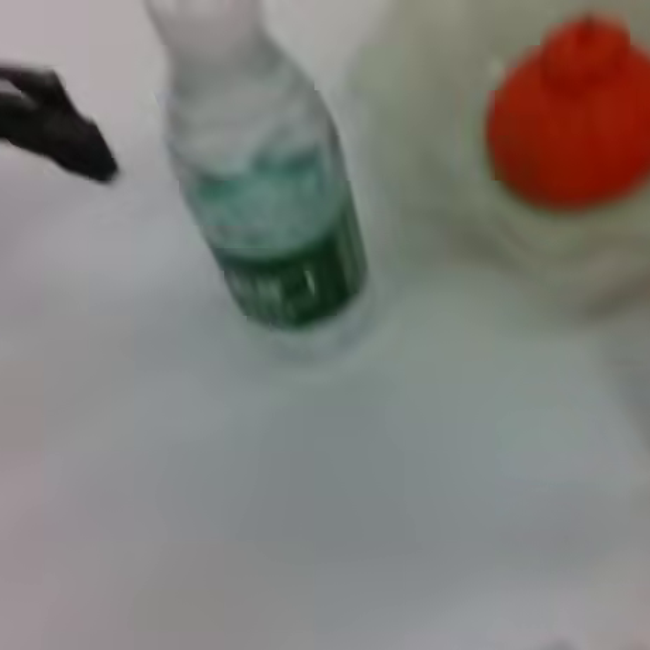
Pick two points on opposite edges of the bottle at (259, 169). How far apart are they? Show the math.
Physical size ~ 5.9 cm
Edges: (181, 189), (340, 149)
Apparent size = sqrt((340 - 181)**2 + (189 - 149)**2) = 164 px
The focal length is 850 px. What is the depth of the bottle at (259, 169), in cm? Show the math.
Depth = focal length * physical size / apparent size = 850 * 5.9 / 164 = 30.6 cm
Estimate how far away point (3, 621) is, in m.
0.340
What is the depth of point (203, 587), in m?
0.338
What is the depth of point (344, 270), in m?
0.338
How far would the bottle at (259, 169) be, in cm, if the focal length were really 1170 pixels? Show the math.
Depth = focal length * physical size / apparent size = 1170 * 5.9 / 164 = 42.1 cm
